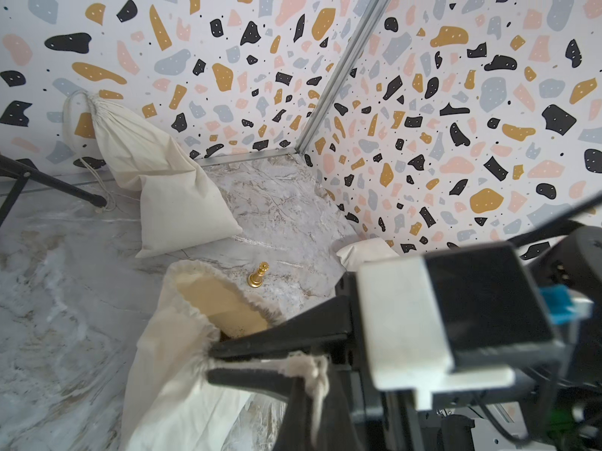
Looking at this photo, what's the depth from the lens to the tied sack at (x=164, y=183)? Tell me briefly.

0.436 m or so.

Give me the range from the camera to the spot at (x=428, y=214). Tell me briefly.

It's about 0.669 m away.

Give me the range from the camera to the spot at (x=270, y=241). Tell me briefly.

About 0.598 m from the camera.

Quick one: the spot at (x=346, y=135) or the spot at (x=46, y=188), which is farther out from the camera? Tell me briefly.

The farther one is the spot at (x=346, y=135).

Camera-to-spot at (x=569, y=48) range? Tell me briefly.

Close to 0.434 m.

